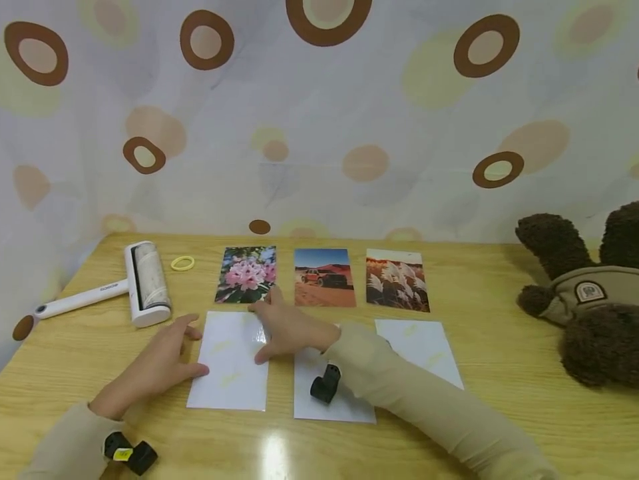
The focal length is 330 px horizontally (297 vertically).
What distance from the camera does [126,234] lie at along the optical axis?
0.654m

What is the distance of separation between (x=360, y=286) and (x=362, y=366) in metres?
0.217

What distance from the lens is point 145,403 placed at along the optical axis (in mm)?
406

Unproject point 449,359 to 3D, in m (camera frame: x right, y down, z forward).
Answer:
(0.181, 0.186, 0.489)

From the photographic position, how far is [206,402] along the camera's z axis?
0.411 metres

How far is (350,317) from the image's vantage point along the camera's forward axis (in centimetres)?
52.9

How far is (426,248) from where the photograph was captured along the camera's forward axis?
2.223ft

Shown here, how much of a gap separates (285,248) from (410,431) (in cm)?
38.8

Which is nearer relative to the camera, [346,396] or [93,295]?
[346,396]

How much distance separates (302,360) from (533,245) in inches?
17.17

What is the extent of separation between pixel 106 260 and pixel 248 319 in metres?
0.328

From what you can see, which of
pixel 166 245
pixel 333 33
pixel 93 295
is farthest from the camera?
pixel 166 245

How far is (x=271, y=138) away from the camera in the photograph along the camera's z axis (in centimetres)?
52.1

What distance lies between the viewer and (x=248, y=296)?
1.808 ft

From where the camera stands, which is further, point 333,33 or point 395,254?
point 395,254

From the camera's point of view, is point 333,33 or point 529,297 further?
point 529,297

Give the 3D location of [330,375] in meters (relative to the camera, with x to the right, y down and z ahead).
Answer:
(0.012, 0.178, 0.394)

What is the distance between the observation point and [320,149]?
53.9cm

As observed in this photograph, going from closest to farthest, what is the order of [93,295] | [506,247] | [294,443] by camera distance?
[294,443], [93,295], [506,247]

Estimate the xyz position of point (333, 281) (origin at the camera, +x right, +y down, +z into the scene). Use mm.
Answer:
(24, 82, 592)

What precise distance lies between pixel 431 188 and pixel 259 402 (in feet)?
1.542

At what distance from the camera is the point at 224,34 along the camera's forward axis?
41.0 centimetres

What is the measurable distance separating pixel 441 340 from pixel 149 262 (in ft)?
1.605
